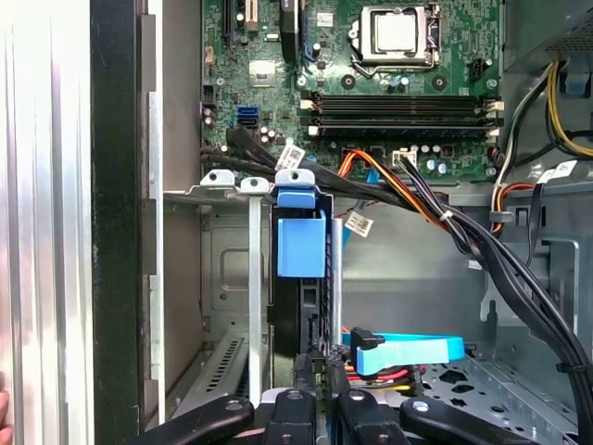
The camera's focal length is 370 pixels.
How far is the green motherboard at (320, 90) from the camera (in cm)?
30.3
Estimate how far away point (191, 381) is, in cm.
22.7
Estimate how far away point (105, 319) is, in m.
0.146
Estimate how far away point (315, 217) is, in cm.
17.2
